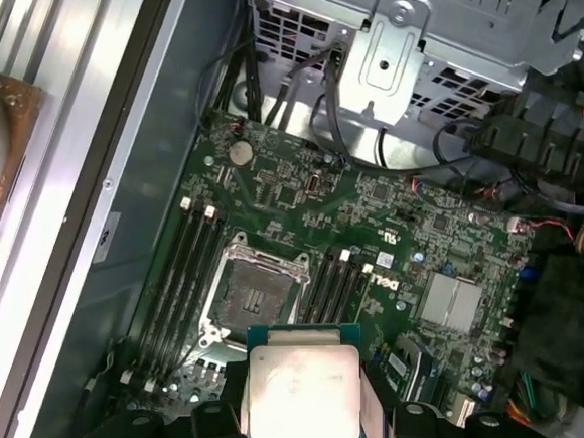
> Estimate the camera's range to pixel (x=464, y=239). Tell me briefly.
35.0cm.
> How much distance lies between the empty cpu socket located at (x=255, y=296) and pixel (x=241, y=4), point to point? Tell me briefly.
Around 24.5cm, point to point.
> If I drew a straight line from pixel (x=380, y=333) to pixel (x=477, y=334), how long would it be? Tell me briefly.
8.6cm or so.
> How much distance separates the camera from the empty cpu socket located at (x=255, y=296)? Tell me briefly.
Estimated at 33.5cm.
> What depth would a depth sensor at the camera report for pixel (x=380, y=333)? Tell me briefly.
Depth: 34.3cm.
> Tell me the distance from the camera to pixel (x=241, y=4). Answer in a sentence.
I'd say 33.1cm.
